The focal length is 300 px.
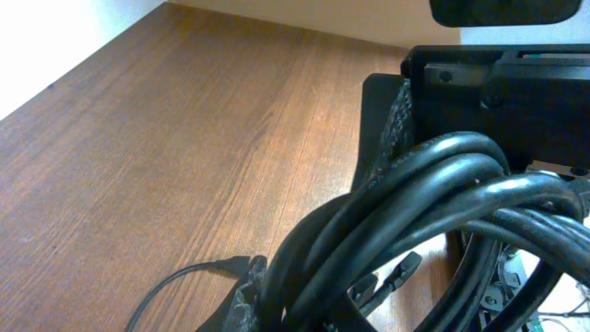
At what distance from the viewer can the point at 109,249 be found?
36.6cm

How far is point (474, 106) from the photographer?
13.5 centimetres

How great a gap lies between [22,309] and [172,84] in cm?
42.3

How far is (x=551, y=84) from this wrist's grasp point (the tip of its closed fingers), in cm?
11.4

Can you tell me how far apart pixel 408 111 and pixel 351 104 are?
472 millimetres

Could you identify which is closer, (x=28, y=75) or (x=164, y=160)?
(x=164, y=160)

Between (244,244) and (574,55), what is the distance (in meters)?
0.355

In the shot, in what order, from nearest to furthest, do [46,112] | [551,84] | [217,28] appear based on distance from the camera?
[551,84] < [46,112] < [217,28]

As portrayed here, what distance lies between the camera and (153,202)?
41.6cm

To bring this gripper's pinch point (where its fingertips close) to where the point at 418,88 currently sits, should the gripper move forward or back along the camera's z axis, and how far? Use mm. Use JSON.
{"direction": "forward", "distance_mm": 54}

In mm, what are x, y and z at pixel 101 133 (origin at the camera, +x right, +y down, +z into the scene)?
(-321, -55, 491)

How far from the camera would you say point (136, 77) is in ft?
1.959

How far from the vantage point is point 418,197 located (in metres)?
0.053

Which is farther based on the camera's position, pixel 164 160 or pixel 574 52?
pixel 164 160

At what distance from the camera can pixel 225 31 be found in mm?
754

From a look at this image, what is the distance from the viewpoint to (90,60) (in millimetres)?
623

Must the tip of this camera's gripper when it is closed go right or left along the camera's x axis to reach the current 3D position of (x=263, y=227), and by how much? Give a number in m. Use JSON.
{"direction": "left", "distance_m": 0.043}

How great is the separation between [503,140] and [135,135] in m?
0.512

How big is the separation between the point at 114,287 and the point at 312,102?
44.1 centimetres

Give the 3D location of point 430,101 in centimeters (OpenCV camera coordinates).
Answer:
(6.7, -3.2, 14.8)

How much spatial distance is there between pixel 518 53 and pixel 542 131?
3.3 cm

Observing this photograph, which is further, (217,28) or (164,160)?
(217,28)

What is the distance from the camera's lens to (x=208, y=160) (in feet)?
1.559

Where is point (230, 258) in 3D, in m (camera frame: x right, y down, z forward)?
(-0.081, 0.115, 0.373)

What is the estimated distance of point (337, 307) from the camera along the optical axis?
64mm

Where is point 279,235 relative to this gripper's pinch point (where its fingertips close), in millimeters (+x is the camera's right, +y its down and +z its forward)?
(-20, 59, 306)

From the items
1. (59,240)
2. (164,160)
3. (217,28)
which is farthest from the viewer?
(217,28)
